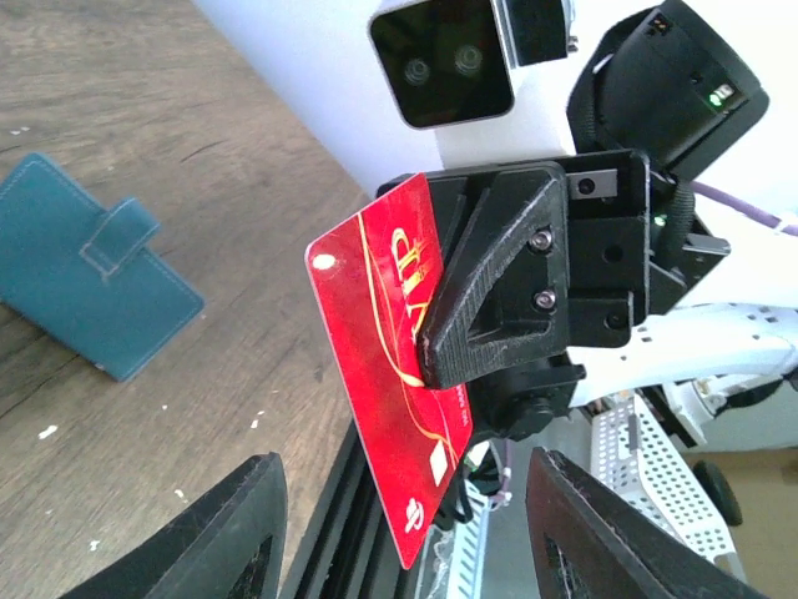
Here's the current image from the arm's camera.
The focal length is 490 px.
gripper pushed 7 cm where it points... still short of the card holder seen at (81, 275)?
yes
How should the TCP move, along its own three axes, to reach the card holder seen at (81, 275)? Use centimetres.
left: 16.8 cm; down: 2.0 cm; forward: 16.2 cm
